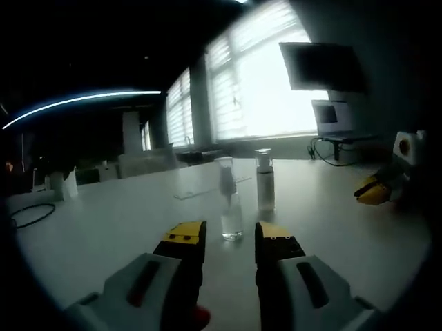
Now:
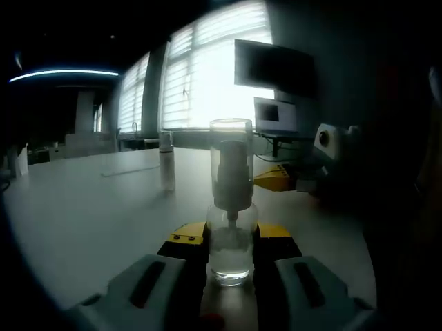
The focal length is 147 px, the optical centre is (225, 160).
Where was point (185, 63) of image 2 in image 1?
[230, 72]
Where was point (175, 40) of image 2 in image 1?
[212, 52]
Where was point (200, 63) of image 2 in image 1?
[245, 71]
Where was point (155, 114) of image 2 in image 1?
[207, 126]
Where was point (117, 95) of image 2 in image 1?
[164, 112]
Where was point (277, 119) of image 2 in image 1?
[336, 120]
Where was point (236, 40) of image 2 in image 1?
[280, 43]
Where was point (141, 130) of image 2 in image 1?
[194, 143]
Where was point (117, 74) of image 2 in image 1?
[159, 92]
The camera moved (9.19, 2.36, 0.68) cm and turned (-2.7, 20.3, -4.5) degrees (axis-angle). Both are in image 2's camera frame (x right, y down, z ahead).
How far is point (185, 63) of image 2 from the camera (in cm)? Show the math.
Match in image 1: (230, 72)
Lens distortion: too large to triangulate
Depth ≈ 167.1 cm
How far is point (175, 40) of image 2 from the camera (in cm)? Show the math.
Match in image 1: (212, 52)
Lens distortion: too large to triangulate
Depth ≈ 178.8 cm
